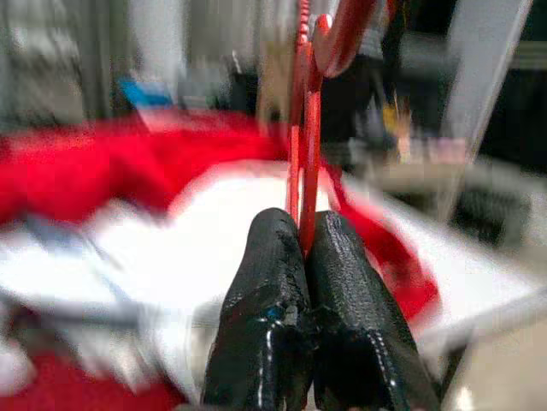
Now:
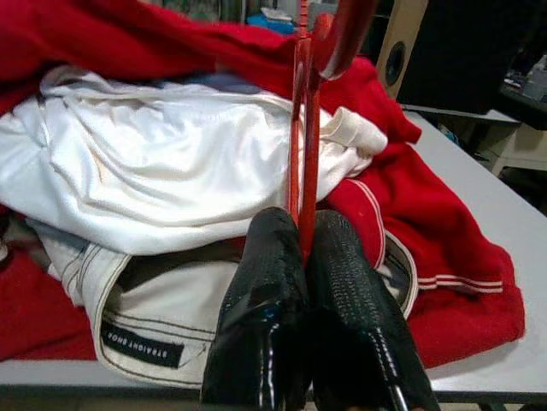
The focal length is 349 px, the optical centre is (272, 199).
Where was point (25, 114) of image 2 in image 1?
[103, 219]
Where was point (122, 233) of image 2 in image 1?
hidden
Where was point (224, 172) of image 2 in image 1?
hidden
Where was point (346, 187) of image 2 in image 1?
hidden
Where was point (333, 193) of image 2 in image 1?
hidden
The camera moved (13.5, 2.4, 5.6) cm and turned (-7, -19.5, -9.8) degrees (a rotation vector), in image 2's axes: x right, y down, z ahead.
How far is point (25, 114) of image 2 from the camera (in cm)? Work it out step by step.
Match in image 1: (103, 219)
Lens distortion: small
Corrected for the turn = (103, 219) rotated by (7, 19.5, 9.8) degrees = (235, 159)
Disparity in x = 235 − 25 = 210 px
Pixels from centre = 235 − 272 = -37 px
Depth = (focal length × move right − pixels from centre × move ahead) / disparity = (349 × 13.5 − (-37) × 5.6) / 210 = (4711.5 − (-207.2)) / 210 = 4918.7 / 210 = 23.4 cm
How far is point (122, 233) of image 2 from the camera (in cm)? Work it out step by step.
Match in image 1: hidden, so can't triangulate
Depth ≈ 19.8 cm
